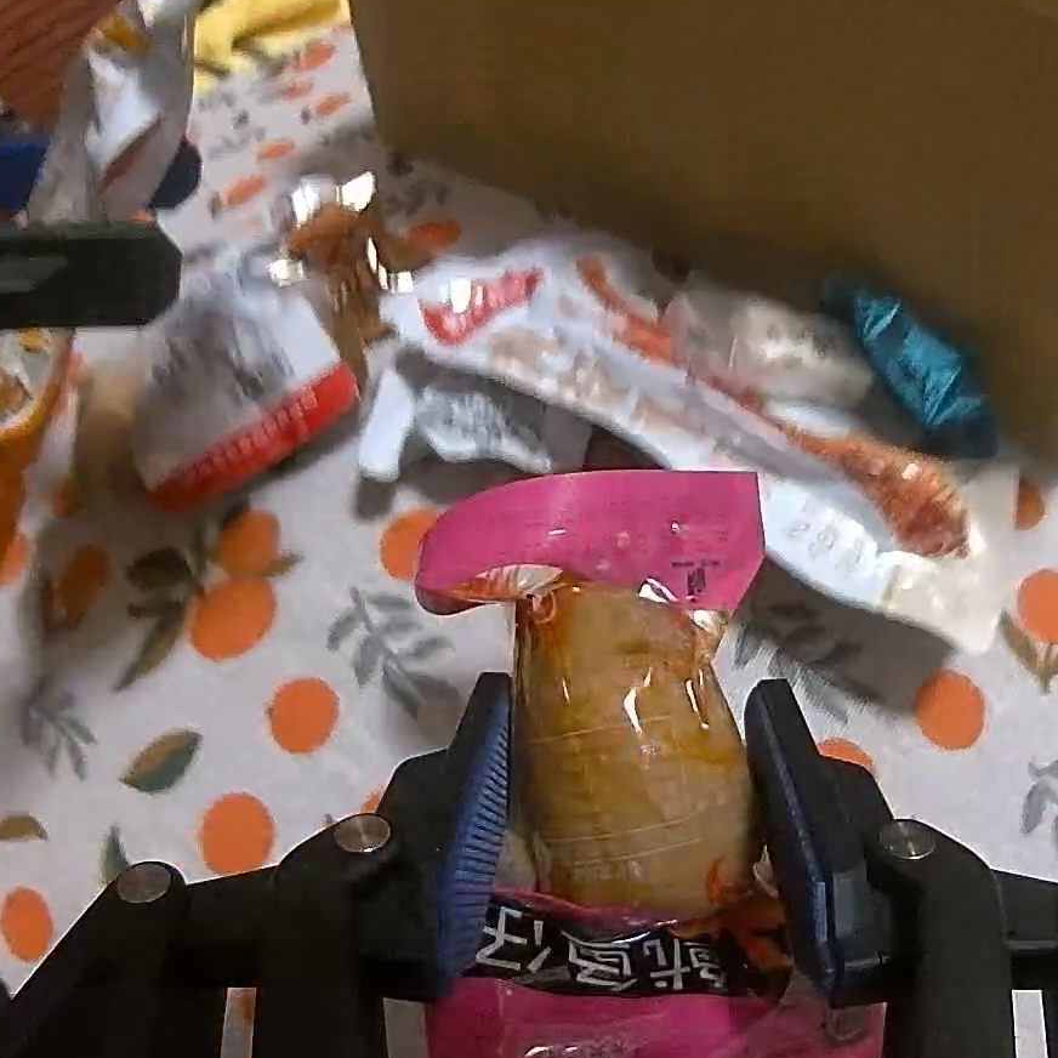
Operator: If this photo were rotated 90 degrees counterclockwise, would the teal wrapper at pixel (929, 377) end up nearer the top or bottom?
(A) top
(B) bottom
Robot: A
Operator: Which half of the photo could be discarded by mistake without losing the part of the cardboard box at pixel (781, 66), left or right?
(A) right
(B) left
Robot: B
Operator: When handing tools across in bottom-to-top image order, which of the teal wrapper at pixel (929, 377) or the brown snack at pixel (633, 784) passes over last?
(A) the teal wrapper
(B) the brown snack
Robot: A
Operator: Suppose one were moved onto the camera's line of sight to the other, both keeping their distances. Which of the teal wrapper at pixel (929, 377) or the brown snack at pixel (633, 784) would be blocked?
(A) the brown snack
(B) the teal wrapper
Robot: B
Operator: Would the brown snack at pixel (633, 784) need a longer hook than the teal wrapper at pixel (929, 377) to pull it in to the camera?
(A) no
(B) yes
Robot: A
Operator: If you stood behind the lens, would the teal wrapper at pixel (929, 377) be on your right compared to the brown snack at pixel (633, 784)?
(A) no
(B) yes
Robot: B
